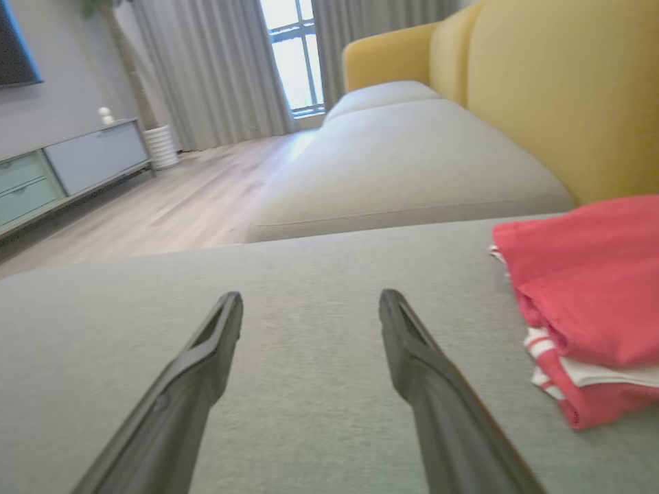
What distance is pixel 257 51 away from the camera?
3.41 m

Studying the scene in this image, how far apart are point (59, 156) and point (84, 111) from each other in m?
0.86

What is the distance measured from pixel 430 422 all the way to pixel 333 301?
0.20m

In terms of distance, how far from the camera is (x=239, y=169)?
2.54 m

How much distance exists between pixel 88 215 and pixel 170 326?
2.45 metres

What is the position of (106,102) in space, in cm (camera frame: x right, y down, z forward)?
(-193.7, -126.2, 286.9)

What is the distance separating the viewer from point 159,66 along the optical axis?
11.594 ft

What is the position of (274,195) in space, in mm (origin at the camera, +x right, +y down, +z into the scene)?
(-108, -99, 662)

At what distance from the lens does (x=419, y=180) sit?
0.58m

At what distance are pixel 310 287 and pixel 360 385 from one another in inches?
4.60

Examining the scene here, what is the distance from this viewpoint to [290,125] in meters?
3.67

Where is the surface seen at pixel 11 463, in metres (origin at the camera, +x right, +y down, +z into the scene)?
(-0.200, 0.135, 0.180)

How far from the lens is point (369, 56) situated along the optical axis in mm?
2499

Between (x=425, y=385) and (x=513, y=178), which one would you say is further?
(x=513, y=178)

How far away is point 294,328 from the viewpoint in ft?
0.81

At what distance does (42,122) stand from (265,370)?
9.890 ft

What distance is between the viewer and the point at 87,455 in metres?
0.18

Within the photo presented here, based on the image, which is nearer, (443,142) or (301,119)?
(443,142)

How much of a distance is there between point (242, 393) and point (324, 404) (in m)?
0.05

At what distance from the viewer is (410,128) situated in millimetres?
908

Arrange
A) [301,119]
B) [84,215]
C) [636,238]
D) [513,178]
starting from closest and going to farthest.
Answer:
[636,238]
[513,178]
[84,215]
[301,119]

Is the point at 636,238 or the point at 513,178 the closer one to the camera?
the point at 636,238

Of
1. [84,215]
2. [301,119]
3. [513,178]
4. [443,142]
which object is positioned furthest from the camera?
[301,119]
